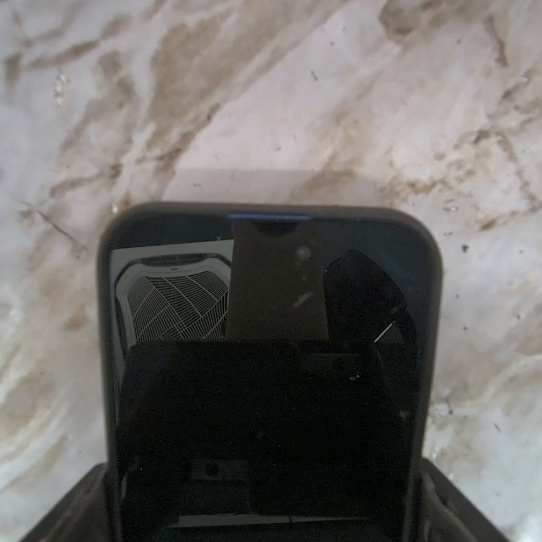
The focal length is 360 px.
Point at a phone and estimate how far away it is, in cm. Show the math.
Location: (334, 319)
Edge pixels: (105, 394), (429, 392)
Size in pixels = sqrt((429 - 105)^2 + (394 - 392)^2) = 324 px
Real size ≈ 7.5 cm
Distance = focal length * real size / size in pixels = 360 * 7.5 / 324 = 8.3 cm
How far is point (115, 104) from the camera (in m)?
0.084
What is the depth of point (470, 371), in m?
0.092
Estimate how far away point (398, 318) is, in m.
0.081
